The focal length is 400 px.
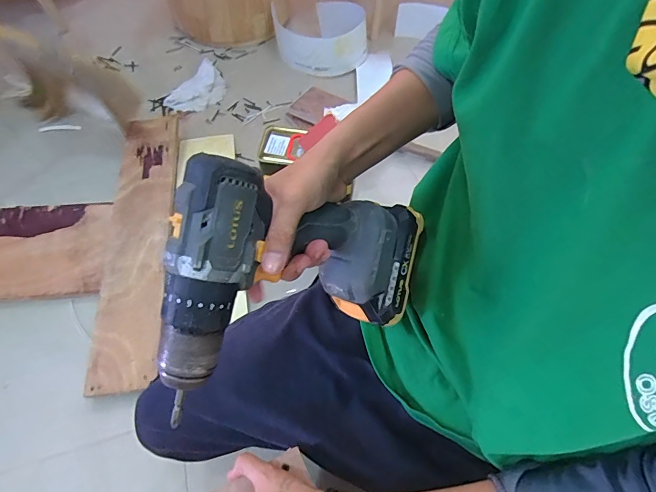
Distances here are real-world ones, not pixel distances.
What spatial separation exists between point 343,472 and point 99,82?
1.095 metres

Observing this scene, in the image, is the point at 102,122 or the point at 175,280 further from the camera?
the point at 102,122

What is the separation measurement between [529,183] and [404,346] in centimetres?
24.0

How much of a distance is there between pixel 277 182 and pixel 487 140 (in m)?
0.151

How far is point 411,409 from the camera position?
0.413m

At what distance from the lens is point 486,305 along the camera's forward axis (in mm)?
339

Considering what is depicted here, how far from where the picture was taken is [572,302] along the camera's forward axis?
9.37 inches

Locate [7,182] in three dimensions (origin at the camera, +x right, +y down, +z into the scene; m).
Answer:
(-0.804, -0.160, 1.003)

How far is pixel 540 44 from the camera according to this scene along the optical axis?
0.669ft

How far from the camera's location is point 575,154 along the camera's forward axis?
20.9 centimetres

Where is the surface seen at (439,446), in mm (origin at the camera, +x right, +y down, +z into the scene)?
(117, 211, 421)

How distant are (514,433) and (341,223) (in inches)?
8.07

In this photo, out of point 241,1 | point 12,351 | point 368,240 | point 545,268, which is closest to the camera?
point 545,268

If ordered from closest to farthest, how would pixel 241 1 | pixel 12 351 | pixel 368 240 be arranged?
pixel 368 240
pixel 12 351
pixel 241 1

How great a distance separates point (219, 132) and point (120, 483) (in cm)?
80.1

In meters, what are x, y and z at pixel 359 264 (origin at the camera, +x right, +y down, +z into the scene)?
(0.028, 0.016, 0.354)

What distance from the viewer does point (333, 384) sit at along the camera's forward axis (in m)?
0.463

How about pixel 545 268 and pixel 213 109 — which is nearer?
pixel 545 268

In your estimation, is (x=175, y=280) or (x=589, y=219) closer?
(x=589, y=219)

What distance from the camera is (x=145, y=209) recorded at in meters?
0.864

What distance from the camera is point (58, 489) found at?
61.1cm

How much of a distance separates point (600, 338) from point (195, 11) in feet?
4.521

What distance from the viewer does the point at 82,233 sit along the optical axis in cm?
85.2
